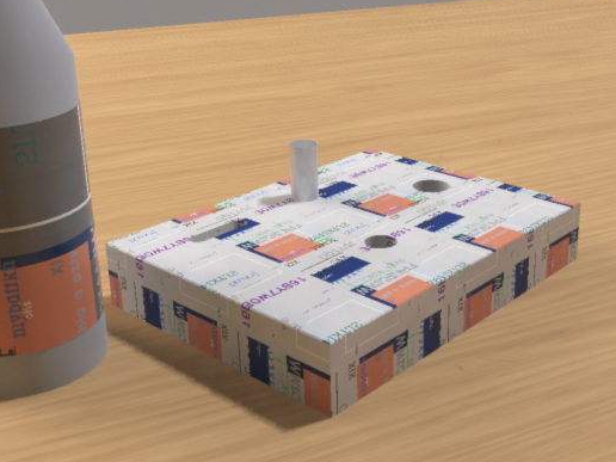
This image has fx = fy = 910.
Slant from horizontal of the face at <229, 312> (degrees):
90 deg
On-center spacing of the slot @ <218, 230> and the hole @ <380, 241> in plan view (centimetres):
6.3 cm
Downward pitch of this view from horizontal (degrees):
23 deg
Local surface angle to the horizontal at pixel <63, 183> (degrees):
90 deg
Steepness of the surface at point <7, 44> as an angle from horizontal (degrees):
66 deg
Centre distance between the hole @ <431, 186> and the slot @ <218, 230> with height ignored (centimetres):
9.7 cm
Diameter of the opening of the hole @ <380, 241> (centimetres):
1.2 cm
